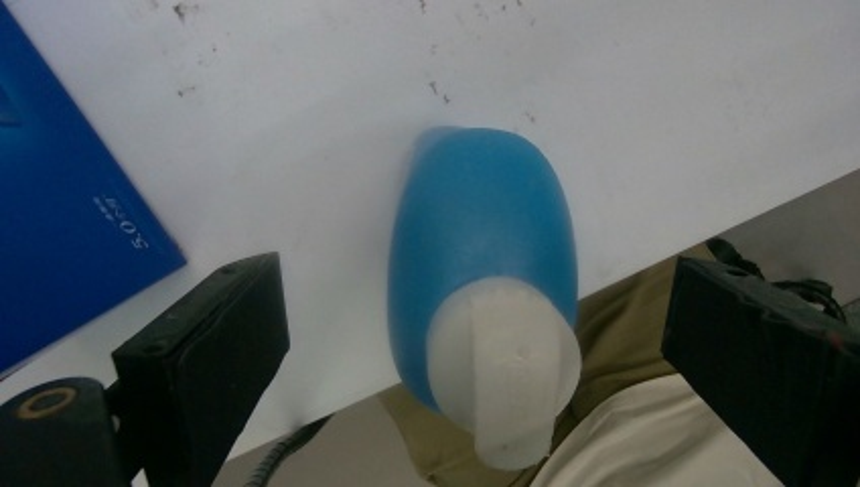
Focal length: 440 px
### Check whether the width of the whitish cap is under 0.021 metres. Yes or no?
No.

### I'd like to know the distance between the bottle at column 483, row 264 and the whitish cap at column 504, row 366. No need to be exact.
~0.03 metres.

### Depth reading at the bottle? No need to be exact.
~0.10 metres.

